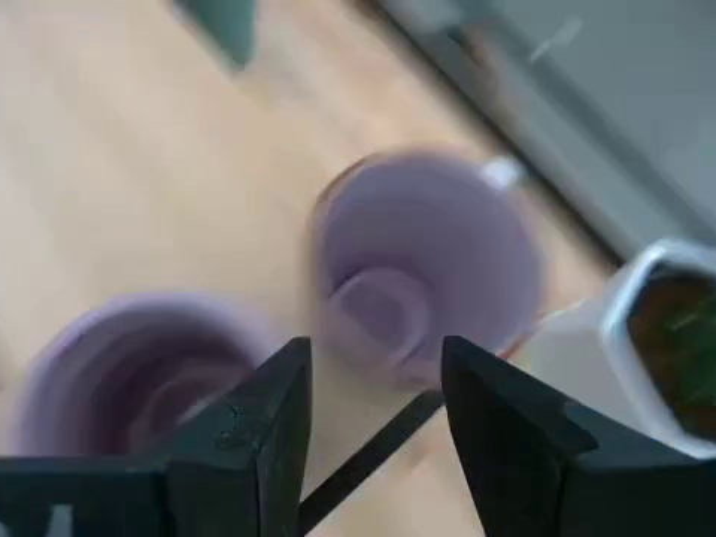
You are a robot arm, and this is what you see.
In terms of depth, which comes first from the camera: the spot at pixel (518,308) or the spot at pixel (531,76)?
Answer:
spot at pixel (518,308)
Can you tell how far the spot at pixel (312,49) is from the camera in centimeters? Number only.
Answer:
52
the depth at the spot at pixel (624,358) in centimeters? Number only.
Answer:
30
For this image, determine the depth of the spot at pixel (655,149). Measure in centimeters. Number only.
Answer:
161
